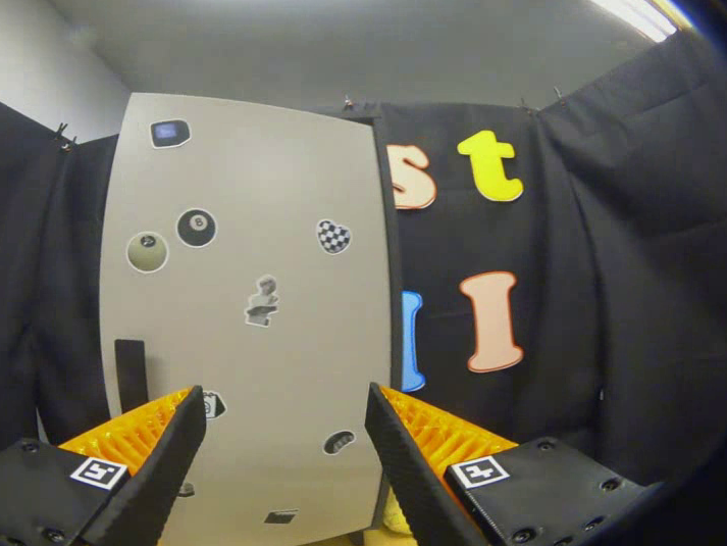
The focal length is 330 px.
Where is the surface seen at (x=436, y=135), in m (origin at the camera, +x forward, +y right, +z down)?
(0.967, 0.253, -0.490)

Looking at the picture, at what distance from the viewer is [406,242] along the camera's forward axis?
921 millimetres

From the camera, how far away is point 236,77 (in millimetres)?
1978

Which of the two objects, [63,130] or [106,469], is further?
[63,130]

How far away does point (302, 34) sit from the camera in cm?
160.5

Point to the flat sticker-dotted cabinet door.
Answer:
[284,184]

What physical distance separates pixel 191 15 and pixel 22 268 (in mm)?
1974

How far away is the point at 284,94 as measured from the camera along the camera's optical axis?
222.8cm

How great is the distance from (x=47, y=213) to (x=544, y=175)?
5.671ft

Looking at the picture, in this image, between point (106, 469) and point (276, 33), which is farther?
point (276, 33)

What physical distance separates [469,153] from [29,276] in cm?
152.5

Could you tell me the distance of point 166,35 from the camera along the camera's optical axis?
138.3 cm

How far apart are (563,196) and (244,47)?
2184mm

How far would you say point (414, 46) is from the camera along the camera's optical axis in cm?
171.5

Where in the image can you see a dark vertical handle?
(130, 375)

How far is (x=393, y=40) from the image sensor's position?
65.78 inches

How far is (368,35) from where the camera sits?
1629mm

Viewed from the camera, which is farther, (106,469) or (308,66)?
(308,66)

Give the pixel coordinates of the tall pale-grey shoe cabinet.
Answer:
[244, 326]

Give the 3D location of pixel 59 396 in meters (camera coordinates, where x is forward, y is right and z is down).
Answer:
(0.651, -0.913, 0.479)
